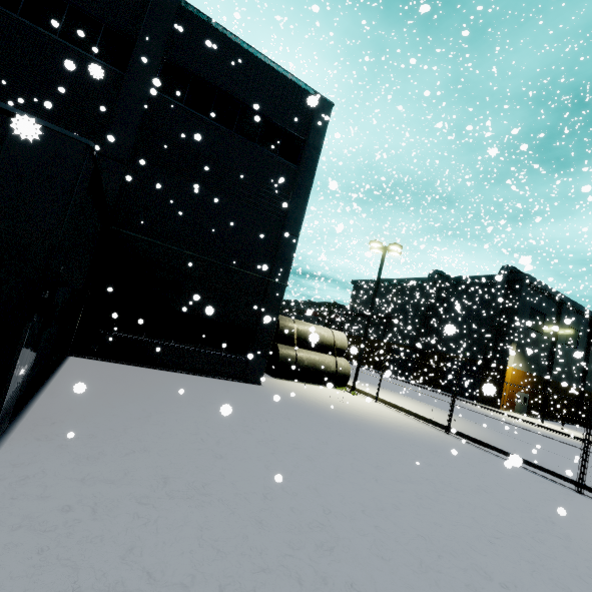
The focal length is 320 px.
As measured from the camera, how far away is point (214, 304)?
47.8 feet

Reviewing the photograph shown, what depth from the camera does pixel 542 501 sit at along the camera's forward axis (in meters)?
8.97

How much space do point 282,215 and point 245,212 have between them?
1942 millimetres

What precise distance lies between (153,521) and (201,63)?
16.6 meters

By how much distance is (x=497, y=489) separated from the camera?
902 cm

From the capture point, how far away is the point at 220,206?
14.6 m

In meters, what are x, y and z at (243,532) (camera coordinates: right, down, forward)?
(-0.73, 3.30, 4.43)

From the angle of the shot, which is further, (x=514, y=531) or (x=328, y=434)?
(x=328, y=434)

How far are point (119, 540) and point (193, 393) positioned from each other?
747 cm

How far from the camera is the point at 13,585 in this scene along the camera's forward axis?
289cm

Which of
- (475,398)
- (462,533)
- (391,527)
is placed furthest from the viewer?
(475,398)

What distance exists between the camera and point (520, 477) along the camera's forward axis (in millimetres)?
10892

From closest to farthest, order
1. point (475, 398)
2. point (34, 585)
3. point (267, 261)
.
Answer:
point (34, 585) < point (267, 261) < point (475, 398)

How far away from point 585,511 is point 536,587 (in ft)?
20.9

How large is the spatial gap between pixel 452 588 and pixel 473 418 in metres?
23.8

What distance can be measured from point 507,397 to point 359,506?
39.5 m

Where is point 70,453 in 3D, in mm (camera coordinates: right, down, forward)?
(-3778, 2636, 5329)

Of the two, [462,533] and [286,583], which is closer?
[286,583]

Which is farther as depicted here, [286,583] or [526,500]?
[526,500]

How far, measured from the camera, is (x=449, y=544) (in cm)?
548

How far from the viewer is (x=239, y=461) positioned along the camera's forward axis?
6.65 metres

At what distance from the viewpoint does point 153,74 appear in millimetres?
13004

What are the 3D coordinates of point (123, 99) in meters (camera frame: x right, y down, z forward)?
(-6.70, -7.62, 12.52)
